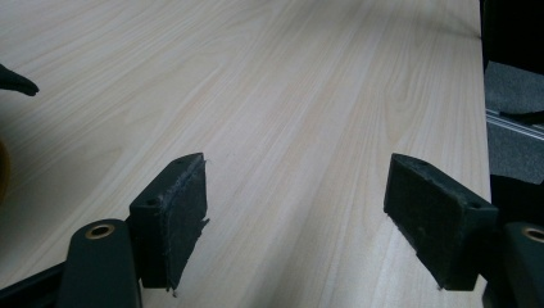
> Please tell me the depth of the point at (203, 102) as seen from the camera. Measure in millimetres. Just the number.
220
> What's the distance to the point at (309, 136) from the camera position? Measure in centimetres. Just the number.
20.5
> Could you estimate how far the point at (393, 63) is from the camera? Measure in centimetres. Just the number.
27.4
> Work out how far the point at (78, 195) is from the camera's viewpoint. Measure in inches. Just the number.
6.4
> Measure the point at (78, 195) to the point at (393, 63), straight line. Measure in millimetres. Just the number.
283
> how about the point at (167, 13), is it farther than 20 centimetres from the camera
Yep.
